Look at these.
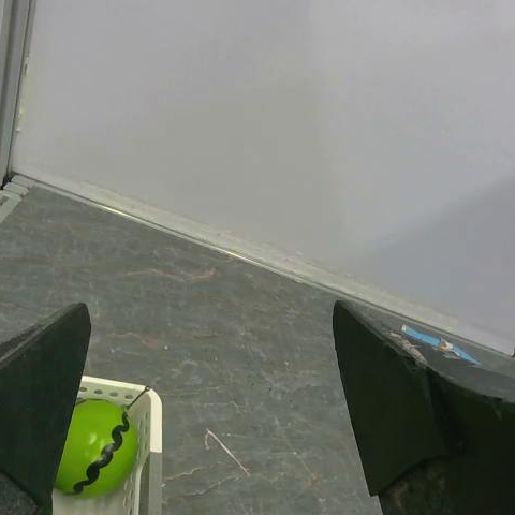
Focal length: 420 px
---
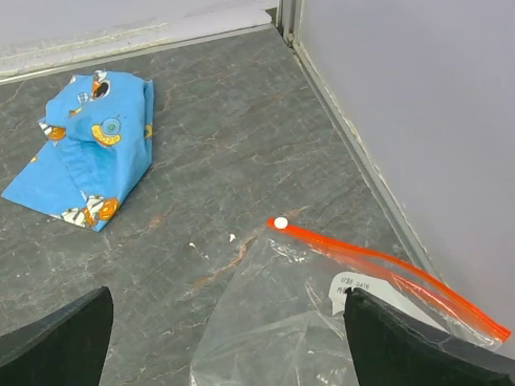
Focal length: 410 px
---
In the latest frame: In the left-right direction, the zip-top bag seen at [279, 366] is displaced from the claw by 4.9 cm right.
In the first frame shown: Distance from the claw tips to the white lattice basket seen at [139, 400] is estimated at 28.5 cm.
